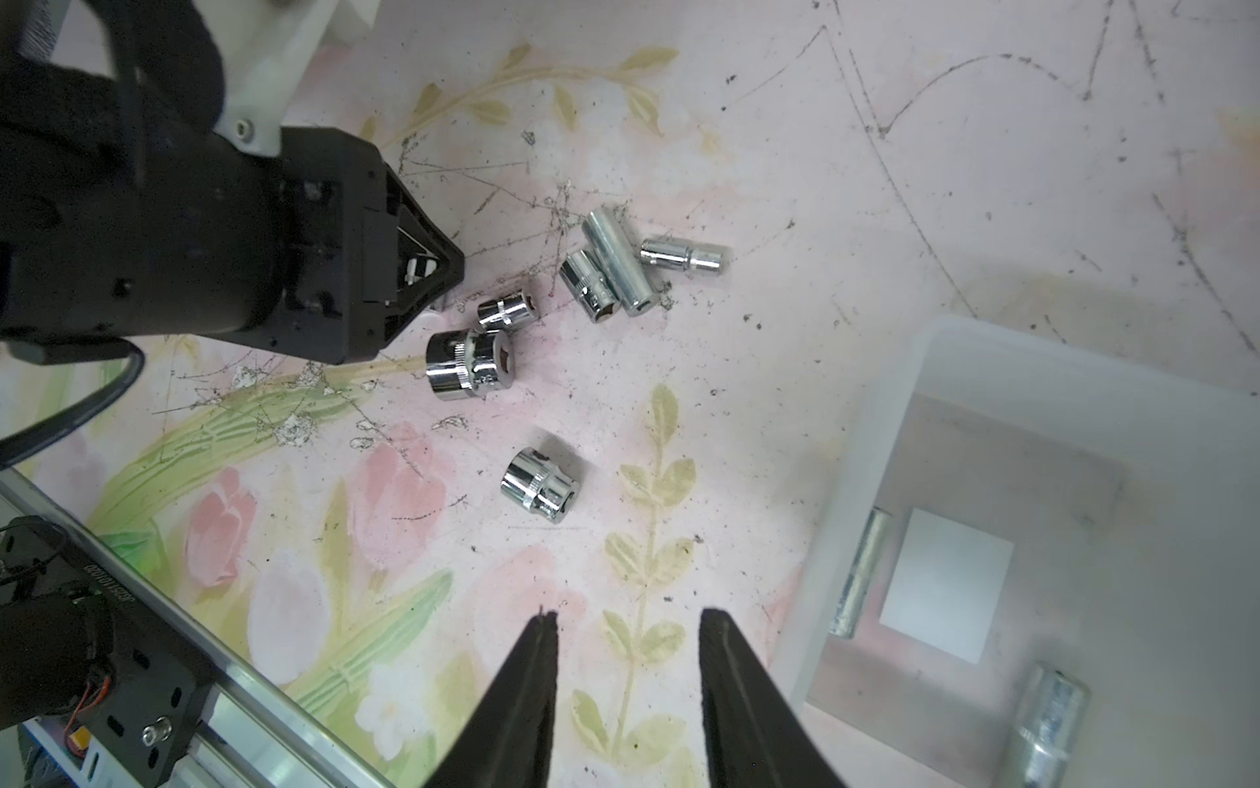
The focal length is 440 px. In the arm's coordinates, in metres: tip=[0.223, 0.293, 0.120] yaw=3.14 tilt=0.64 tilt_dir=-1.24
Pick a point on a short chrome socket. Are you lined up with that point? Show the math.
Short chrome socket: pixel (470, 362)
Where the gripper would land, going straight down: (682, 539)
Gap right in the image ≈ -0.092 m
Gap up in the image ≈ 0.074 m
Image right, in the arm's axes = (cos(yaw), sin(yaw)) = (cos(3.14), sin(3.14)) = (-1.000, 0.002)
Image up, in the arm's axes = (-sin(yaw), cos(yaw)) = (-0.002, -1.000)
Move = gap right · image right + gap up · image up = -0.092 · (-1.000, 0.002) + 0.074 · (-0.002, -1.000) = (0.092, -0.074) m
New position = tip + move = (0.223, 0.293) + (0.092, -0.074) = (0.315, 0.219) m
Length of the move = √(0.092² + (-0.074)²) = 0.118 m
Lined up (within 0.02 m)? 0.118 ≥ 0.02, so no
